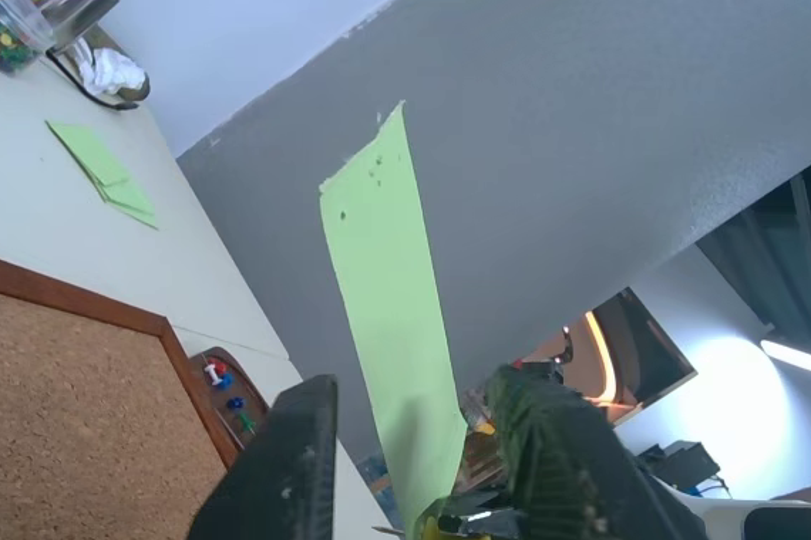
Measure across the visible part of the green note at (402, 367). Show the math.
True size: about 7.3 cm
Edge pixels: (360, 151), (430, 504)
Apparent size = sqrt((430 - 360)^2 + (504 - 151)^2) = 360 px
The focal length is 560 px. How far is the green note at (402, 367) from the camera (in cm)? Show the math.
Depth = focal length * true size / apparent size = 560 * 7.3 / 360 = 11.4 cm
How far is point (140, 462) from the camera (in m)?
0.238
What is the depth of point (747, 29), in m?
0.833
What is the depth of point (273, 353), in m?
0.579
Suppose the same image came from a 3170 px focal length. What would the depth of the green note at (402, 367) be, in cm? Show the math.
Depth = focal length * true size / apparent size = 3170 * 7.3 / 360 = 64.3 cm
